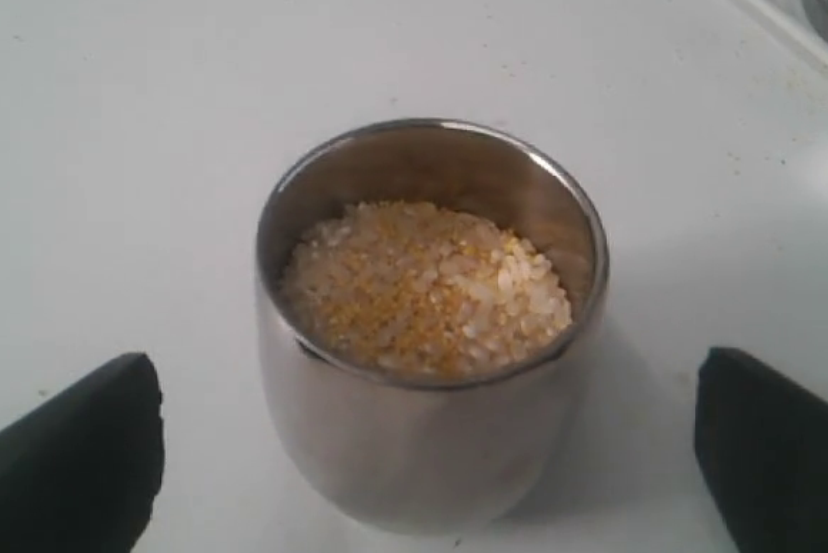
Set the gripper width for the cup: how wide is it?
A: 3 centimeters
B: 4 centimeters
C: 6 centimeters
C
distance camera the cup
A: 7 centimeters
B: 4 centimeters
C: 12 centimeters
C
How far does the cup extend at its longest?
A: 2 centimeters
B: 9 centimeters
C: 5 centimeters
B
